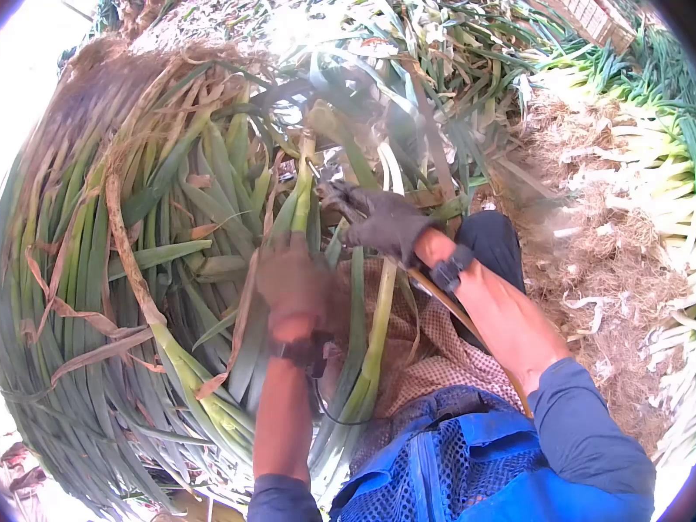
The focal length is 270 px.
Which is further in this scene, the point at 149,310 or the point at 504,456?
the point at 149,310

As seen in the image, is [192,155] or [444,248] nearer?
[444,248]

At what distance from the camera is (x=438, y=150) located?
19.28 inches

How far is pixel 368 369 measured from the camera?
390mm

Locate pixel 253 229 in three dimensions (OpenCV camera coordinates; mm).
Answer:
(-151, -51, 408)

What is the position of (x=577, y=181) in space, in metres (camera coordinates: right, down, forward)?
(0.642, -0.223, 0.507)

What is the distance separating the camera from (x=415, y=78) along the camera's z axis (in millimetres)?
482

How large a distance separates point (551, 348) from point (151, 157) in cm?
59.5

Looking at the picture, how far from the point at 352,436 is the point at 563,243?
25.76 inches

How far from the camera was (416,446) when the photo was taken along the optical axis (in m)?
0.21

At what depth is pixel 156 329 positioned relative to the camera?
28.9 centimetres

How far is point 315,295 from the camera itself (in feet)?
1.12

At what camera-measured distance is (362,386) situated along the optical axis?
390 millimetres

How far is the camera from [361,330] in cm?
39.4

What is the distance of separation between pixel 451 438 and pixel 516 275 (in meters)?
0.29

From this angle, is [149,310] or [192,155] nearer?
[149,310]

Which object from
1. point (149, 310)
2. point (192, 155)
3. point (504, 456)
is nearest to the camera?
point (504, 456)

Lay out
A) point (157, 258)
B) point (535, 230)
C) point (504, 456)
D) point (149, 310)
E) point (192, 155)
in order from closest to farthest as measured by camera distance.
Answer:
1. point (504, 456)
2. point (149, 310)
3. point (157, 258)
4. point (192, 155)
5. point (535, 230)

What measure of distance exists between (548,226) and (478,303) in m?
0.48

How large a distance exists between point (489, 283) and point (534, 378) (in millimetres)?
127

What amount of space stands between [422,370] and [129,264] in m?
0.48

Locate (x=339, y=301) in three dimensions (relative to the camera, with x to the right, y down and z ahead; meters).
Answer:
(-0.013, 0.062, 0.410)

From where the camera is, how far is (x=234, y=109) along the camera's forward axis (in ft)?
1.39
